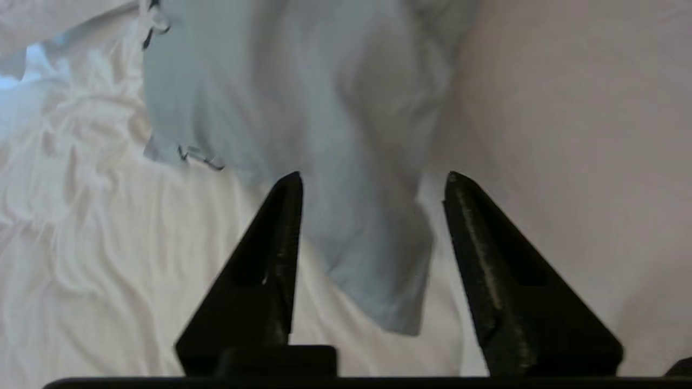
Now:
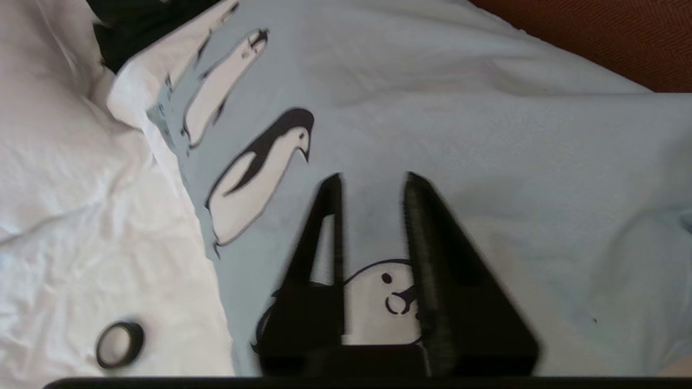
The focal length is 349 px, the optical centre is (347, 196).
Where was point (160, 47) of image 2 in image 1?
out of view
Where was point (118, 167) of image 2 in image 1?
out of view
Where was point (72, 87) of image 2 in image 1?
out of view
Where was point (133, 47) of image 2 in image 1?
out of view
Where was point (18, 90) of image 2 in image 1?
out of view
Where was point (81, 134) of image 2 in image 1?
out of view
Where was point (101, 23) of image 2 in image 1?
out of view
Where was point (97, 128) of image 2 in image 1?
out of view
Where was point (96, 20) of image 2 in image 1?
out of view
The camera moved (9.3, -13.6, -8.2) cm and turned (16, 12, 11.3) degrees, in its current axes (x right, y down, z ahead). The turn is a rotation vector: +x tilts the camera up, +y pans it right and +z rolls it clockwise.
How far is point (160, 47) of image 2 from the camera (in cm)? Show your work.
Match in image 1: out of view, so can't triangulate
Depth by eye ≈ 58.0 cm
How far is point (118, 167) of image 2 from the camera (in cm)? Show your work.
Match in image 1: out of view, so can't triangulate
Depth by eye ≈ 60.8 cm
